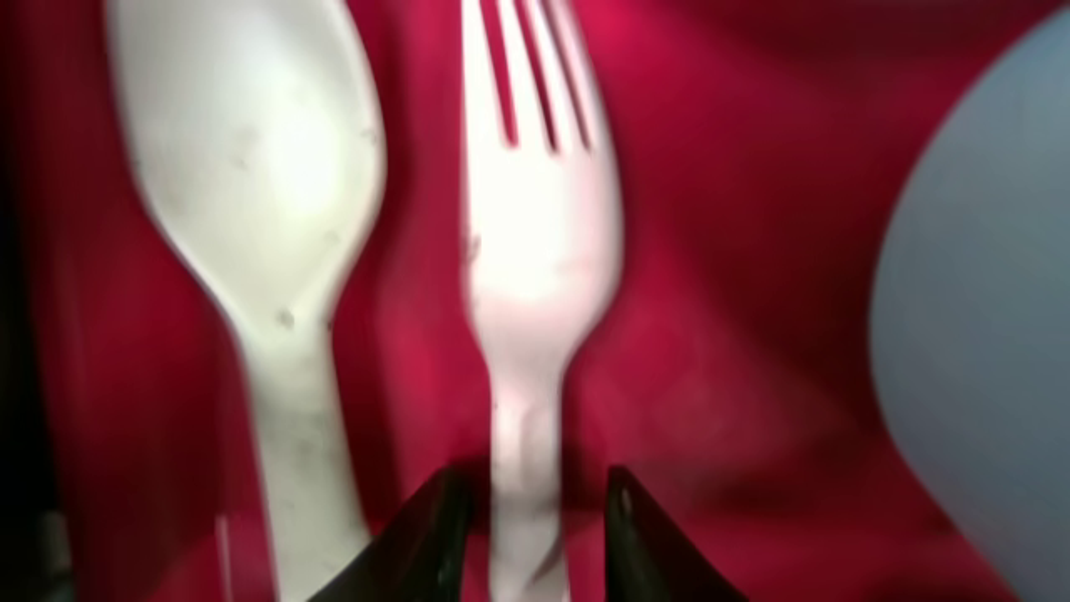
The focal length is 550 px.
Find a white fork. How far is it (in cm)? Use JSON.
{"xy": [539, 251], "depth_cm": 8.6}
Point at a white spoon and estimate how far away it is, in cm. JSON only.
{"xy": [253, 168], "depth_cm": 7.7}
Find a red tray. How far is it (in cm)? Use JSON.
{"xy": [736, 201], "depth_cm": 9.0}
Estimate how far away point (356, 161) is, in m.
0.078
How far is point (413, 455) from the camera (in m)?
0.096
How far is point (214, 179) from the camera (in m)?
0.077
